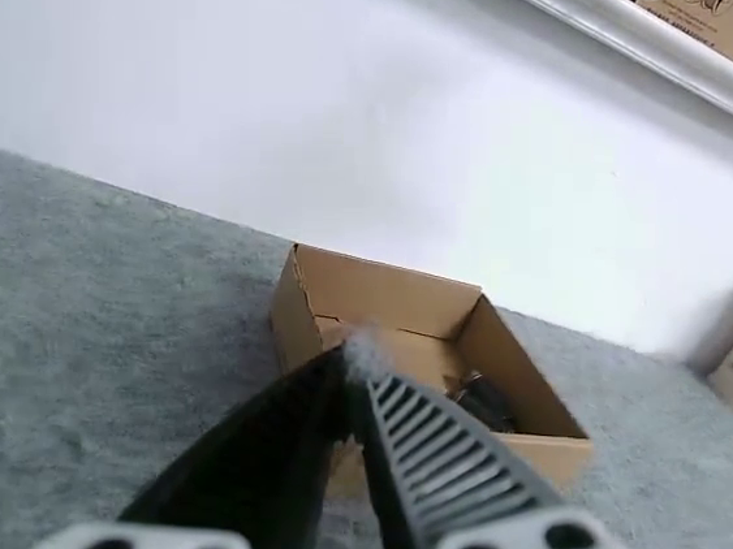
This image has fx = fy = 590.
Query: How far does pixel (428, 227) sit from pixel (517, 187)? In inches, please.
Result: The distance of pixel (517, 187) from pixel (428, 227) is about 3.4 inches.
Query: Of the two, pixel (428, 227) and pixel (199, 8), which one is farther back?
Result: Of pixel (428, 227) and pixel (199, 8), the camera is farther from pixel (428, 227).
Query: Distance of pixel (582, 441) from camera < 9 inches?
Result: no
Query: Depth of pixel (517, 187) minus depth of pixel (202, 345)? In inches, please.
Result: The depth of pixel (517, 187) exceeds that of pixel (202, 345) by 7.2 inches.
